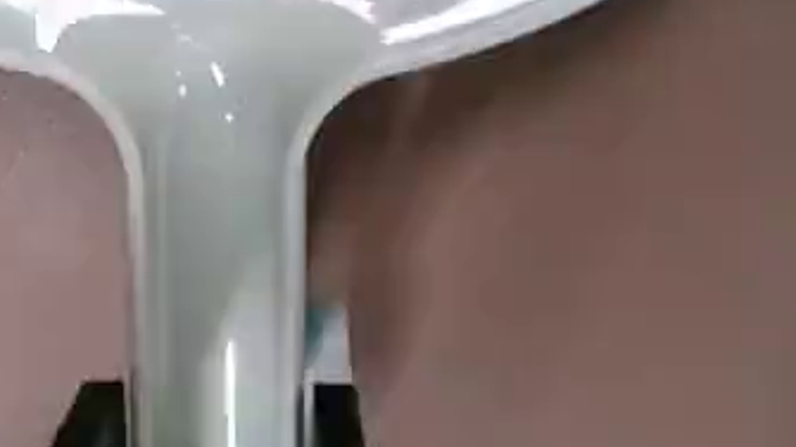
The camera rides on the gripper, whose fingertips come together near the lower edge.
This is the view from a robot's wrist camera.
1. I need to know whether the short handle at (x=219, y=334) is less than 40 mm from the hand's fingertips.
Yep.
